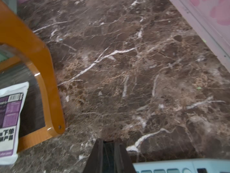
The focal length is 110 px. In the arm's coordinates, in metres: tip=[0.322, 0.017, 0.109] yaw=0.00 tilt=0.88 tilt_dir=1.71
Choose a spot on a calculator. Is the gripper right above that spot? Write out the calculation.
Calculator: pixel (197, 169)
Spot straight below the gripper: (117, 138)
Error right in the image ≈ 0.101 m
Error up in the image ≈ -0.030 m
Image right, in the arm's axes = (cos(yaw), sin(yaw)) = (cos(0.00), sin(0.00)) = (1.000, 0.000)
Image up, in the arm's axes = (-sin(yaw), cos(yaw)) = (0.000, 1.000)
Move = error right · image right + error up · image up = 0.101 · (1.000, 0.000) + (-0.030) · (0.000, 1.000) = (0.101, -0.030) m
Goal = tip + move = (0.322, 0.017) + (0.101, -0.030) = (0.423, -0.013) m
Length of the move = √(0.101² + (-0.030)²) = 0.105 m
Lined up (within 0.02 m)? 0.105 ≥ 0.02, so no
